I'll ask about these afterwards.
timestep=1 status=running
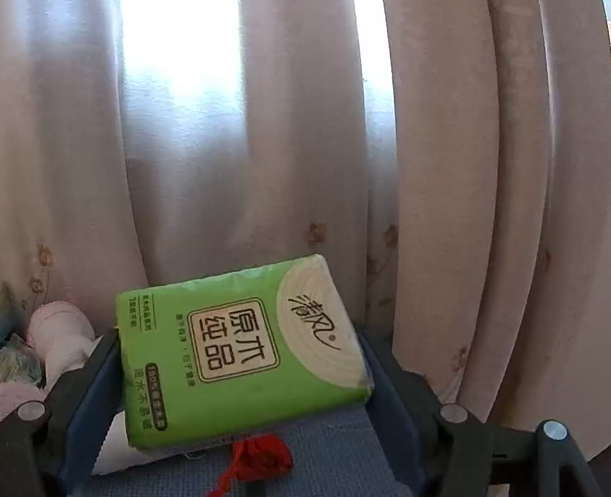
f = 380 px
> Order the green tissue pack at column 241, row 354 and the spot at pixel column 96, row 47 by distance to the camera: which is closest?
green tissue pack at column 241, row 354
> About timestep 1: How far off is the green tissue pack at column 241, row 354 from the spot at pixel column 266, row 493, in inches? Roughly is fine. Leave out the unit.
5
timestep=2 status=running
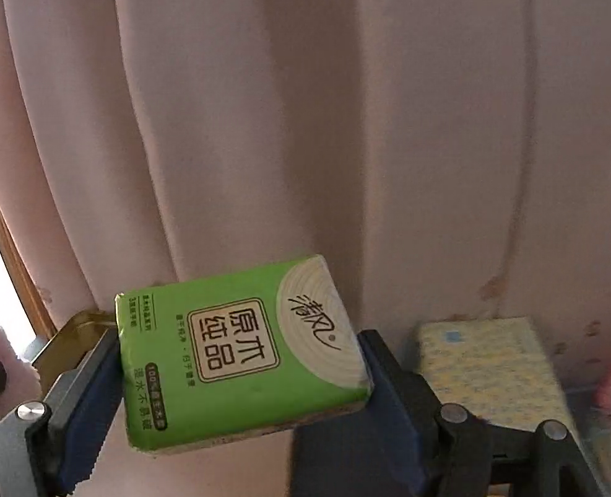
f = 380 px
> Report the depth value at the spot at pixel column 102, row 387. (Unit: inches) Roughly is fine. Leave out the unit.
3
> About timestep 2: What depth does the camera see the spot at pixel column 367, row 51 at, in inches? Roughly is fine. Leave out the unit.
6
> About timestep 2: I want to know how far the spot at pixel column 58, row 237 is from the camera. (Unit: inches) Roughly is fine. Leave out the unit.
9
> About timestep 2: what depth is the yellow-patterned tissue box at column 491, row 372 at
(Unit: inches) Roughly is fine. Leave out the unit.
8
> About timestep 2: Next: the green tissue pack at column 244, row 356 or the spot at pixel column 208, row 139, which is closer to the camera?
green tissue pack at column 244, row 356
